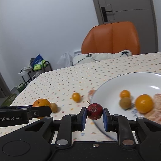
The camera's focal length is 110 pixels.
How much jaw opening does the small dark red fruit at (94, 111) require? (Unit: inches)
0.7 inches
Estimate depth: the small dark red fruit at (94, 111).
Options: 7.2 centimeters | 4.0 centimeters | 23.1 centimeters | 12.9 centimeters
12.9 centimeters
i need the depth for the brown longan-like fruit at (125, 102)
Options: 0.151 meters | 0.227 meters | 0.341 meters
0.227 meters
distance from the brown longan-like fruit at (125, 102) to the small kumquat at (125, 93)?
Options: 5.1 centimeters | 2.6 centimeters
2.6 centimeters
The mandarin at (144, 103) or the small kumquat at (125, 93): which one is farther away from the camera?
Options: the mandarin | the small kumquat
the small kumquat
